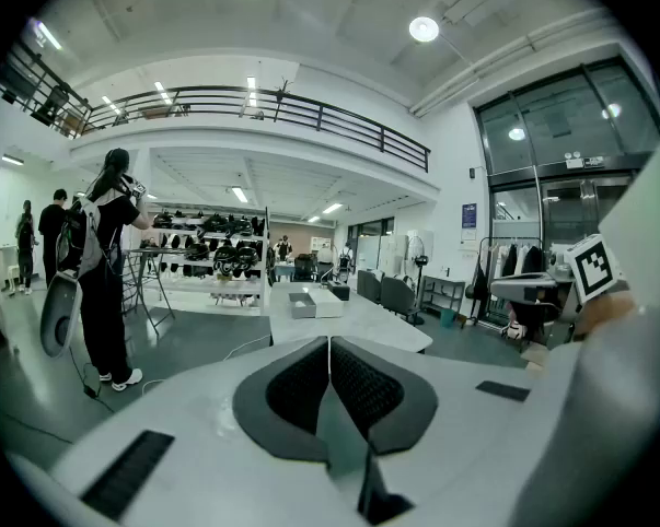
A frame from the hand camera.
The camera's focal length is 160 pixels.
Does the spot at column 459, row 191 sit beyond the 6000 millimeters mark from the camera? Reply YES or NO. NO
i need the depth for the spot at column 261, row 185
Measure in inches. 143.8
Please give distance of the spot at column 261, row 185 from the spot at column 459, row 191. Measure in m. 4.369
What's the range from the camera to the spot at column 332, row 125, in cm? 233.0
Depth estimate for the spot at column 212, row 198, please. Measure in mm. 4294
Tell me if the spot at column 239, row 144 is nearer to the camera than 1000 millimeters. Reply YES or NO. NO
